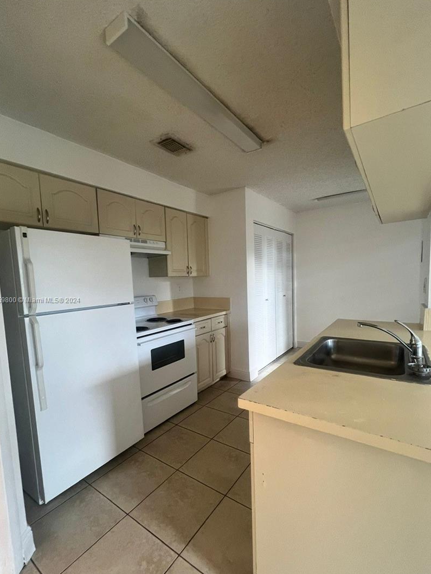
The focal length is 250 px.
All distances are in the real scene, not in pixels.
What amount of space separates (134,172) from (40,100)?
964 mm

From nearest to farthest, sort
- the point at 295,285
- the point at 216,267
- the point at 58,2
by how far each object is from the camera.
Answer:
the point at 58,2, the point at 216,267, the point at 295,285

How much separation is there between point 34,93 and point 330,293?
13.8ft

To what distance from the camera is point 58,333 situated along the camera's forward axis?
1555 mm

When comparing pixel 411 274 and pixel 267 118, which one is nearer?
pixel 267 118

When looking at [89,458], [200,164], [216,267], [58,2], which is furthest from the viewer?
[216,267]

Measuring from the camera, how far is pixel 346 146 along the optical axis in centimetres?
228

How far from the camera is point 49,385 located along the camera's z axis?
1.51 m

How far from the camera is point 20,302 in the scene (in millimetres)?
1455

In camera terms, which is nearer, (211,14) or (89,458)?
(211,14)

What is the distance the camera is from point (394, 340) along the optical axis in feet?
4.84

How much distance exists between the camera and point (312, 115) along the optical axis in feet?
5.99

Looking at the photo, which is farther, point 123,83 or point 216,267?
point 216,267

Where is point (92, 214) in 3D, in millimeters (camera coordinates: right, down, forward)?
(-1036, -600, 2222)

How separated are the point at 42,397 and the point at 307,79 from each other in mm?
2379

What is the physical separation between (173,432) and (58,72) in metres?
2.60

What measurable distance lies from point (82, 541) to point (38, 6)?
2.50 m

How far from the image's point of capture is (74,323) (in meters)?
1.63

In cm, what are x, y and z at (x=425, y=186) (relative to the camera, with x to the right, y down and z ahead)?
(98, -46, 117)

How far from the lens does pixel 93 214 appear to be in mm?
2229

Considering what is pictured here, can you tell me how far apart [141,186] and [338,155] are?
1.93 meters

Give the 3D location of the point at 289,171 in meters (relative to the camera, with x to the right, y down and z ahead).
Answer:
(0.80, -1.22, 2.76)

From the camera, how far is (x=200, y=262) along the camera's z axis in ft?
11.0
